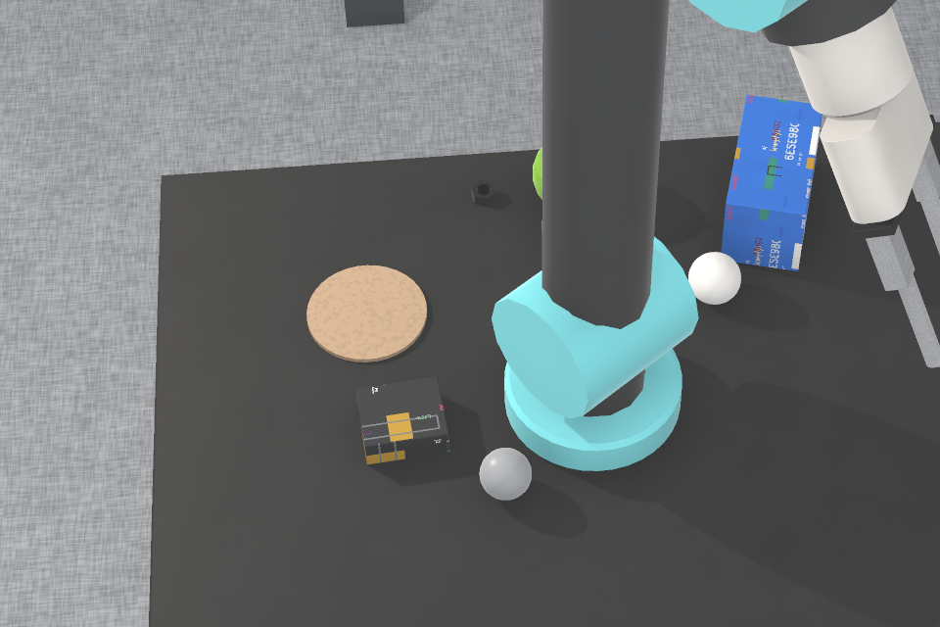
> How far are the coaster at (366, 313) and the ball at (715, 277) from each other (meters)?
About 0.28 m
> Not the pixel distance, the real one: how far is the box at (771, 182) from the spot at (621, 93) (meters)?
About 0.40 m
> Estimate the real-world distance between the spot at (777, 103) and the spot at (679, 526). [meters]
About 0.39 m
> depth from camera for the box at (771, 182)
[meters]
About 1.75 m
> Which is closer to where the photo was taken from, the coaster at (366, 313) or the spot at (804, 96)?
The coaster at (366, 313)
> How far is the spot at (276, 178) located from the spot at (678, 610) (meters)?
About 0.54 m
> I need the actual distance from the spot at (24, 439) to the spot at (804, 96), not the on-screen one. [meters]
About 1.18 m
